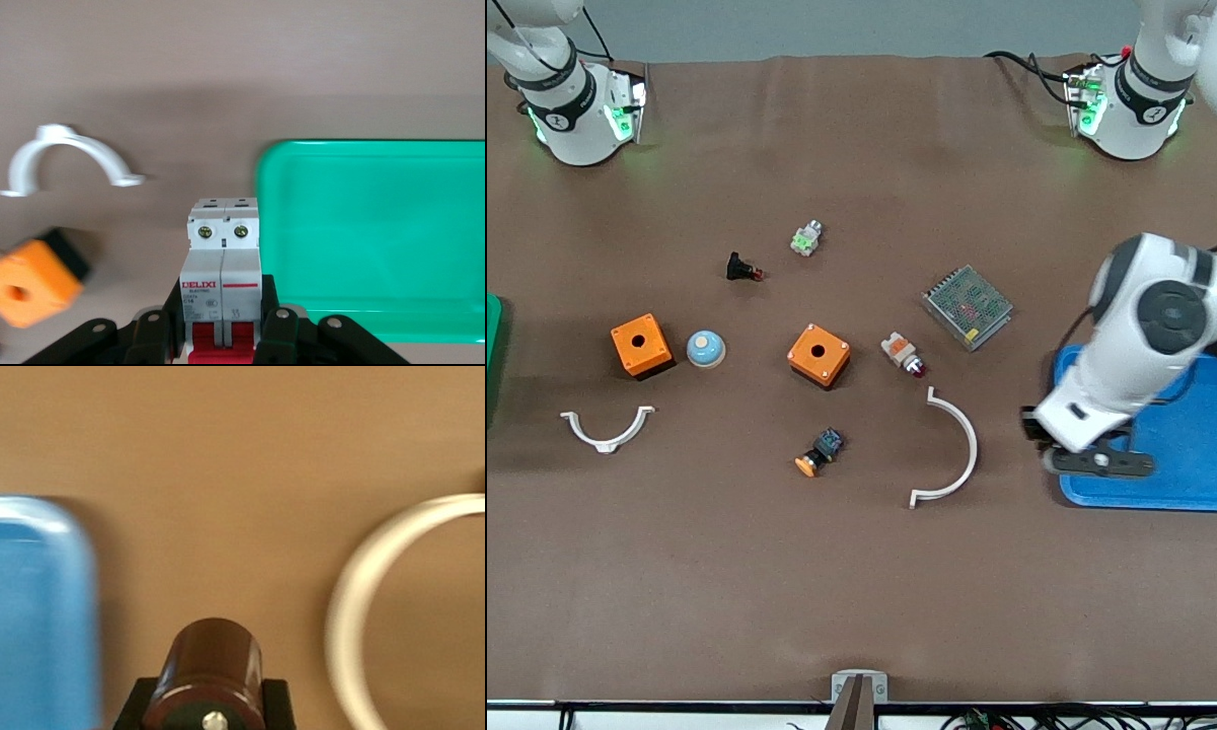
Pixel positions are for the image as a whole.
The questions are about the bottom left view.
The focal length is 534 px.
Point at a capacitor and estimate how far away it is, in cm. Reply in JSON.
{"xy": [203, 703], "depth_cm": 12.2}
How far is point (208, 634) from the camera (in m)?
0.150
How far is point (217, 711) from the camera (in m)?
0.123
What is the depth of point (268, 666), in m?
0.291
